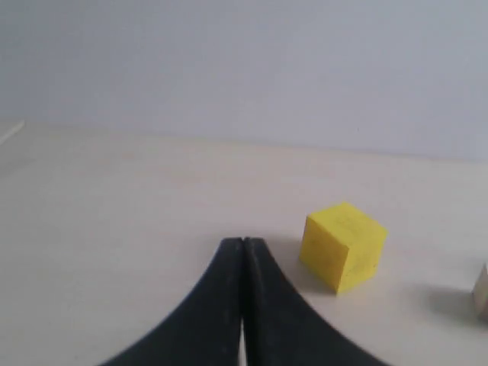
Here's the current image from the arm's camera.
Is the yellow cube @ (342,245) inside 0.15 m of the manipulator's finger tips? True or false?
False

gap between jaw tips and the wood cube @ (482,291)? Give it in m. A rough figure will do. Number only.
0.36

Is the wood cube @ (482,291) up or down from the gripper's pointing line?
down

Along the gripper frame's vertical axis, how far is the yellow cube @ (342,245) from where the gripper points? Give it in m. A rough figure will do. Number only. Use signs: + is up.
-0.13

